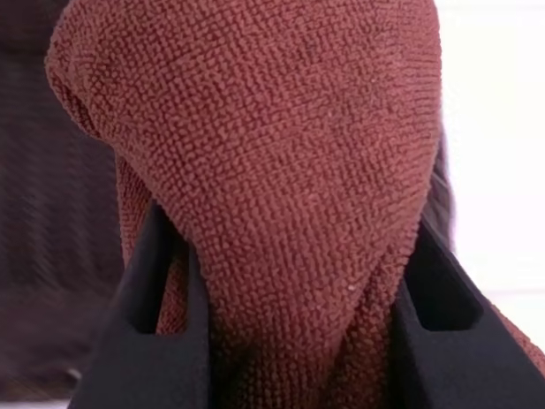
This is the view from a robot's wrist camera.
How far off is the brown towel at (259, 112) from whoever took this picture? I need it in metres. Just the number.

0.077

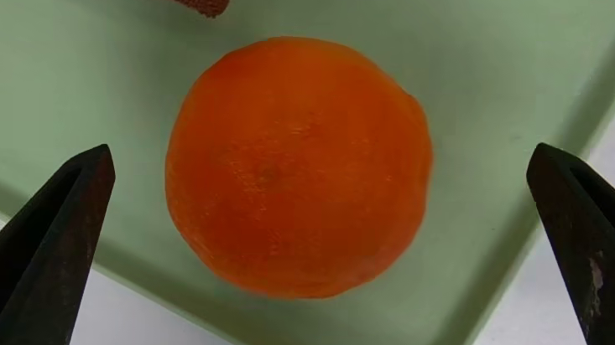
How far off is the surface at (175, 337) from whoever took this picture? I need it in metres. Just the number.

0.210

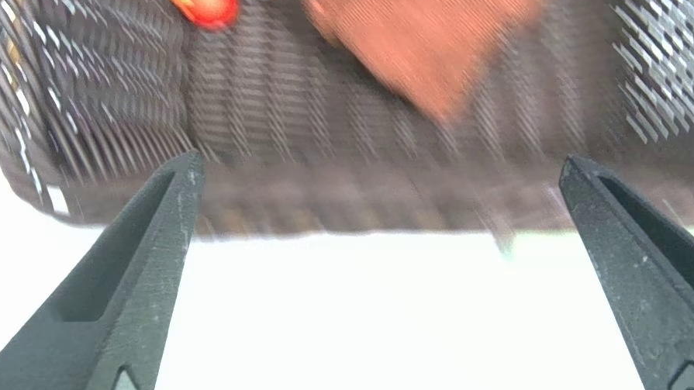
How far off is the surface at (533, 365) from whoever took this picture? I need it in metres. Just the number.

0.254

